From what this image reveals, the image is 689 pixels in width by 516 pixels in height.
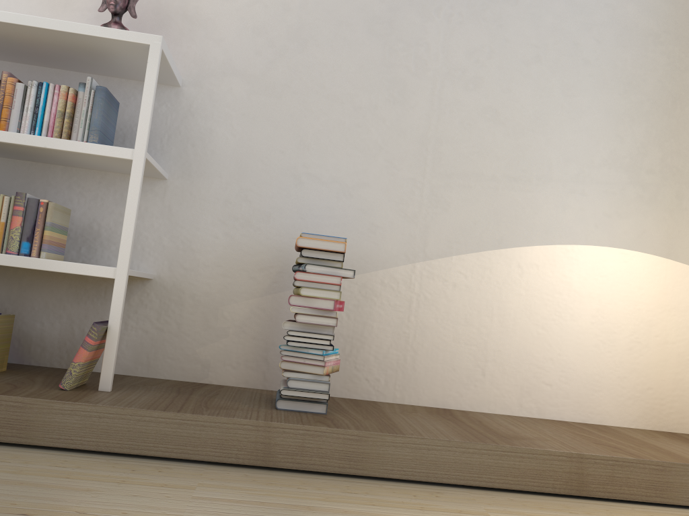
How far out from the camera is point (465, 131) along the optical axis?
293cm

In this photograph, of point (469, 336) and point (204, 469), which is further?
point (469, 336)

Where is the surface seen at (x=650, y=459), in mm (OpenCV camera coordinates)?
(1118, 737, 2181)

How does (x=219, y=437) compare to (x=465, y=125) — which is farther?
(x=465, y=125)

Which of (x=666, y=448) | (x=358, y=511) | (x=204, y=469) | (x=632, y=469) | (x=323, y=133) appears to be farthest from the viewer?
(x=323, y=133)

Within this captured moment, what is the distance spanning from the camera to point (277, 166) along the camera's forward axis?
2.82 meters

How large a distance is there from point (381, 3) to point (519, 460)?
217 cm

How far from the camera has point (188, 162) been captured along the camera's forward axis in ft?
9.13

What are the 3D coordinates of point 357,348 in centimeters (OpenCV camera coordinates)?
(6, 42, 280)

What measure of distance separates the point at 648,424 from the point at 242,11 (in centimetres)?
281

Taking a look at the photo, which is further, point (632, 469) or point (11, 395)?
point (632, 469)

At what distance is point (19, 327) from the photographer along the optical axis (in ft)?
8.71

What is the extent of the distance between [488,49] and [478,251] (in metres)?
1.01

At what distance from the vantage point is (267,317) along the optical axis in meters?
2.77

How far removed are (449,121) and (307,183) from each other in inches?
30.2

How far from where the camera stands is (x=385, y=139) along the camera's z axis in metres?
2.88

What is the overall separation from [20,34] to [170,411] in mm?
1632

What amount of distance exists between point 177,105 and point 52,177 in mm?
654

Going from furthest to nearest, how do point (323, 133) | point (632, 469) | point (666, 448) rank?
point (323, 133)
point (666, 448)
point (632, 469)

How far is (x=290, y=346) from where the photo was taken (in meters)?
2.37

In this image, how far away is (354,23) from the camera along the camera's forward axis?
2.91m

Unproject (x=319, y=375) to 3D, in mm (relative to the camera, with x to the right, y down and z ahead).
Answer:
(-97, 462, 2346)

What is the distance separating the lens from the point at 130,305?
2710 millimetres
